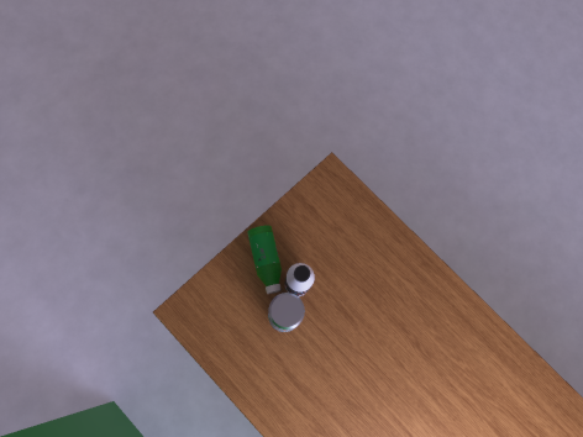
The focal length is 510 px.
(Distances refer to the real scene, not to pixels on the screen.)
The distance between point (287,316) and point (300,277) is 7.6 cm.
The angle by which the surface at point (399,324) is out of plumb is 90°.
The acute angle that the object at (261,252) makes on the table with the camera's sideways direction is 76°.
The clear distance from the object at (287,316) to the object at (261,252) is 1.5 cm.
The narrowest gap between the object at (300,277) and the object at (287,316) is 1.0 cm.
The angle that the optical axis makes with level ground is 75°.
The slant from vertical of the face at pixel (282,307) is 90°.
